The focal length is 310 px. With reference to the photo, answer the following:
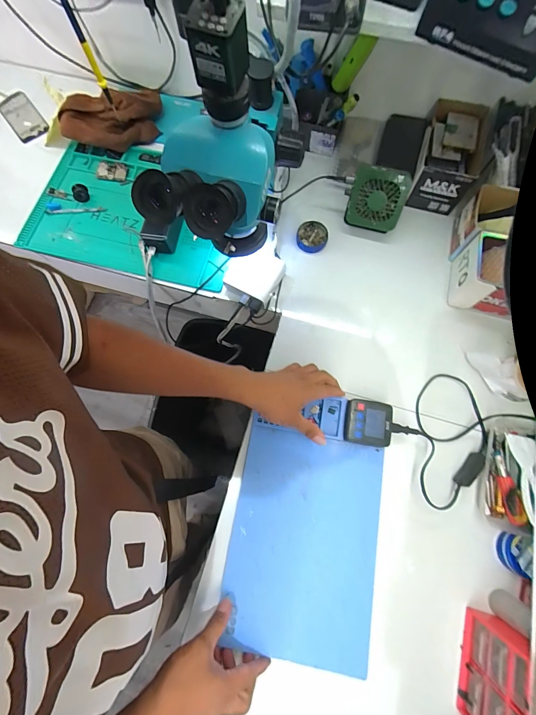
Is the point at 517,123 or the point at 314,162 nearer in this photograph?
the point at 517,123

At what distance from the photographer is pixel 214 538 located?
48.9 cm

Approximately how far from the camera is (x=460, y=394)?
522mm

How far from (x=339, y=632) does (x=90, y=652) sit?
361 millimetres

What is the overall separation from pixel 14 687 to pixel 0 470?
111mm

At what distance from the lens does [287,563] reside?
47.1cm

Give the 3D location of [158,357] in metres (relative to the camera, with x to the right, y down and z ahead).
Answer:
(-0.135, 0.000, 0.380)

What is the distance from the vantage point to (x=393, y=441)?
19.43 inches

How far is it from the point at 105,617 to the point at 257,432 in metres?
0.306

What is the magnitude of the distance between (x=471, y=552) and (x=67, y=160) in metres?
1.064

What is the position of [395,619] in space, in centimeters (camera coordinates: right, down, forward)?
(18.9, 38.9, 45.8)

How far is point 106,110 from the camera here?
0.630 meters

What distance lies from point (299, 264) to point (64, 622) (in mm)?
588

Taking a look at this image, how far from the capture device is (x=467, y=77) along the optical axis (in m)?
0.552

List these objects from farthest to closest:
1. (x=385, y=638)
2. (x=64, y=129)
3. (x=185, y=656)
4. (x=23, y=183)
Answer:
(x=23, y=183) > (x=64, y=129) > (x=385, y=638) > (x=185, y=656)

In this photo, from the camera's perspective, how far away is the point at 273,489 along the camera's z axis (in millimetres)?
497

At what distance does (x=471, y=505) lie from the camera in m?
0.464

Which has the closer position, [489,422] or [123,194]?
[489,422]

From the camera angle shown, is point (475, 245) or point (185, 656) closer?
point (185, 656)

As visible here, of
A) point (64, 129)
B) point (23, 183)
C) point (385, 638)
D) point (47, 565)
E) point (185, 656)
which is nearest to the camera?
point (47, 565)

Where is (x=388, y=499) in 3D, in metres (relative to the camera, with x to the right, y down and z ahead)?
(0.194, 0.227, 0.493)

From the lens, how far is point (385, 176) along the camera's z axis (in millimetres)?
533

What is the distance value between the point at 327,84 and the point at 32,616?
0.878 metres
